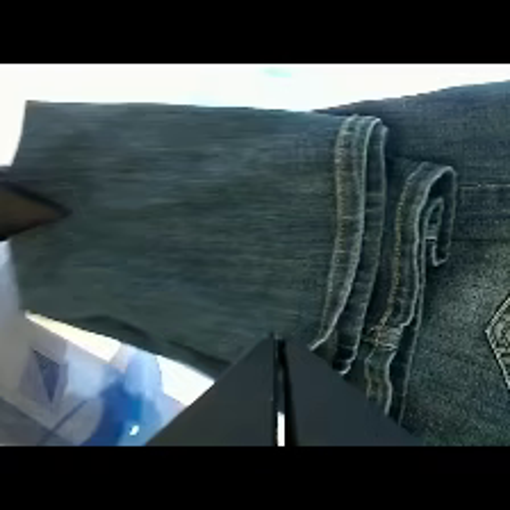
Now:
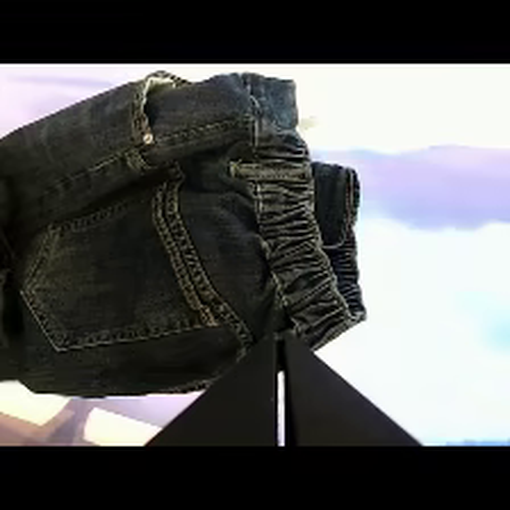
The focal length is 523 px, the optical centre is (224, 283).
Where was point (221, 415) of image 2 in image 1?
on the gripper
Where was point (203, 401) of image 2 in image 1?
on the gripper
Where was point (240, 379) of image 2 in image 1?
on the gripper
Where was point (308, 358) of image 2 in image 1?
on the gripper
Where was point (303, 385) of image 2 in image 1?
on the gripper
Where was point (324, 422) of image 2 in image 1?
on the gripper
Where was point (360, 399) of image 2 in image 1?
on the gripper
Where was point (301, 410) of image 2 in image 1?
on the gripper
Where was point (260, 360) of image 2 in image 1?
on the gripper
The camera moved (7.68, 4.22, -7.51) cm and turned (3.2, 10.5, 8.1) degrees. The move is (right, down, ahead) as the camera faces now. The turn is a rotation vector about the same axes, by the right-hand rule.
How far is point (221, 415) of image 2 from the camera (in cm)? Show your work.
Same point in image 1: it moves with the camera, so can't triangulate
Estimated depth ≈ 10.9 cm
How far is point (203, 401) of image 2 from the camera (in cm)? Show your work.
Same point in image 1: it moves with the camera, so can't triangulate
Estimated depth ≈ 11.5 cm
